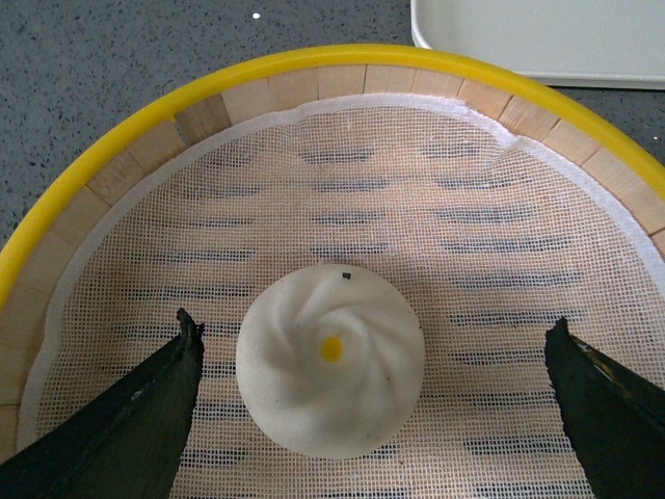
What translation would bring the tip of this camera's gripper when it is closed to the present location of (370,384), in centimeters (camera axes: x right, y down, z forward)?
(0.1, 1.2, 0.6)

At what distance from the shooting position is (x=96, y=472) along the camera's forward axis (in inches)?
2.45

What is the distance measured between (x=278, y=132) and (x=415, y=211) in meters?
0.059

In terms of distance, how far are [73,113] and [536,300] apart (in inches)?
8.91

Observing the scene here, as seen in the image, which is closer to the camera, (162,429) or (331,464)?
(162,429)

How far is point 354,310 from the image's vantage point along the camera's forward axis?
0.373 feet

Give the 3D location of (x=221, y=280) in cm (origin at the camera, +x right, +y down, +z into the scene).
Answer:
(-3.9, 0.9, 14.6)

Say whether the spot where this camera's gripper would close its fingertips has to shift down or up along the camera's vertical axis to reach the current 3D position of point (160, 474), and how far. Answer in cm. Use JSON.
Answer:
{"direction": "down", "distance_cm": 2.2}

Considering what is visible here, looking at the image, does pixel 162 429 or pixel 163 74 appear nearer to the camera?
pixel 162 429

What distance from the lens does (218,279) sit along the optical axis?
0.146 m

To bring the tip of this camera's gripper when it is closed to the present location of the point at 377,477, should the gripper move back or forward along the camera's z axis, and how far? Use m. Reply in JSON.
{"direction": "forward", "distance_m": 0.025}

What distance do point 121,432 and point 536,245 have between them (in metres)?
0.139

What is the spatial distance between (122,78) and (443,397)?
21.4 cm

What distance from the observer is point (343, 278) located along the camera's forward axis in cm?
12.1

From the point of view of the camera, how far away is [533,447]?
0.422 ft

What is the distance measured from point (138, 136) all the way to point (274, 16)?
135mm

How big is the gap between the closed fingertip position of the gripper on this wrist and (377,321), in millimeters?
13

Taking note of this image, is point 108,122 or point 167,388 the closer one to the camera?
point 167,388

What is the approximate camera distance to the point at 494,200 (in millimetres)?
155

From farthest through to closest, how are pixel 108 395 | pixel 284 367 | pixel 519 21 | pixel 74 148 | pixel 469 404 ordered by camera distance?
pixel 519 21 > pixel 74 148 > pixel 469 404 > pixel 284 367 > pixel 108 395

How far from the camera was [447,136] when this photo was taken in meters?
0.157

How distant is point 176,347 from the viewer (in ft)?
0.288

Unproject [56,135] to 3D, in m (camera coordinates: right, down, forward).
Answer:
(-0.134, -0.058, 0.200)

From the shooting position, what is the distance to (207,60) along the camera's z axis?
0.704 ft

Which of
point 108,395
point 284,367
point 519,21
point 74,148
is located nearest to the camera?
point 108,395

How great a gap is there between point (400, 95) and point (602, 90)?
0.132m

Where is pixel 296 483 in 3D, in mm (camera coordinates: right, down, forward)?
(-11, 69, 125)
